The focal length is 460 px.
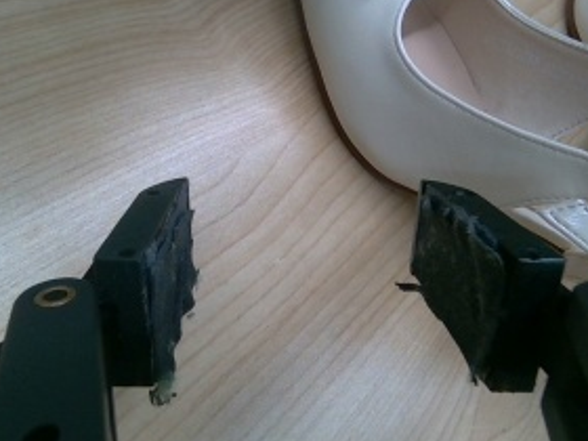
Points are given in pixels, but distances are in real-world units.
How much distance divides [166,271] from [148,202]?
0.017 m

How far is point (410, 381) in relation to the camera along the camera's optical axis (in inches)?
6.38

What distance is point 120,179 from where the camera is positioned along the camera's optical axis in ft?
0.435

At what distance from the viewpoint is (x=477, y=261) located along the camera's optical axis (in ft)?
0.271

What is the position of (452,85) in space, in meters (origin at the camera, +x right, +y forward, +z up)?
(0.073, 0.214, 0.063)

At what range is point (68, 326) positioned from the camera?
0.199 ft

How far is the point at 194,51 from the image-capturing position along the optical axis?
156mm

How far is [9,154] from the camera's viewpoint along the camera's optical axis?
0.394 ft

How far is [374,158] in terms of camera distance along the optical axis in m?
0.167

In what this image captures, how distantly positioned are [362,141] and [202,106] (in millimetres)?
58

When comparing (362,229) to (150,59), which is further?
(362,229)

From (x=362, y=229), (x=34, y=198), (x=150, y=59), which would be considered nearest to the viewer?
(x=34, y=198)

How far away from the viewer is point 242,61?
164 millimetres

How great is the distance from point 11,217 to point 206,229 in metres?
0.055

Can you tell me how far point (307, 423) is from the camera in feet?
0.461

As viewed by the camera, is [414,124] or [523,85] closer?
[414,124]

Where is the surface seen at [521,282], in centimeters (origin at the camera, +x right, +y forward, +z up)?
(3.5, 7.4, -1.0)

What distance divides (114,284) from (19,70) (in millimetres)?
95

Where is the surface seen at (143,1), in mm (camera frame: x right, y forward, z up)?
(-52, 152, 76)

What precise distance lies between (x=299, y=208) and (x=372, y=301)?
0.042 metres

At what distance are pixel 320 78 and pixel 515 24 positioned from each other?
7.5cm

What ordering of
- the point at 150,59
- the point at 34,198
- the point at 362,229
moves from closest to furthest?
the point at 34,198 → the point at 150,59 → the point at 362,229

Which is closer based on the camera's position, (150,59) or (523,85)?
(150,59)
